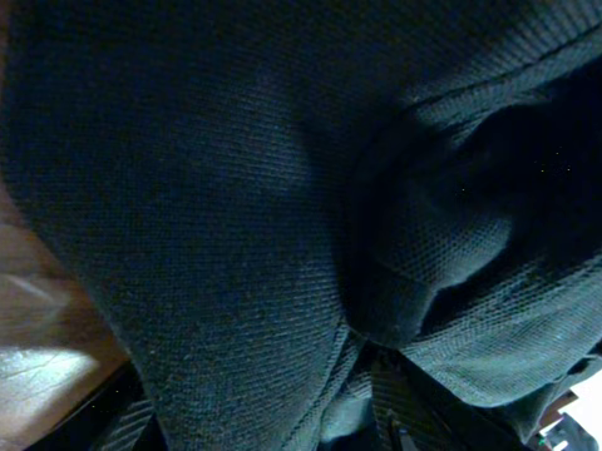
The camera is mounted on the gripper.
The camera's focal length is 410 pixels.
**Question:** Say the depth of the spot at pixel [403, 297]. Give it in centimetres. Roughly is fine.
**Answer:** Approx. 7cm.

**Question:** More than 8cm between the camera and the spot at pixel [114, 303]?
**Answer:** No.

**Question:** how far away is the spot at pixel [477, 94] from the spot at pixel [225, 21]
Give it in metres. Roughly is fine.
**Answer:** Approx. 0.04m.

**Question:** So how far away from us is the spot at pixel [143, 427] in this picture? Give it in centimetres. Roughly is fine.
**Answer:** Approx. 7cm.

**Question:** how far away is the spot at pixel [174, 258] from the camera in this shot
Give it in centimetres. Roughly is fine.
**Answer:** Approx. 6cm.

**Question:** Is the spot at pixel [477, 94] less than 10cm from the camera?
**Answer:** Yes.

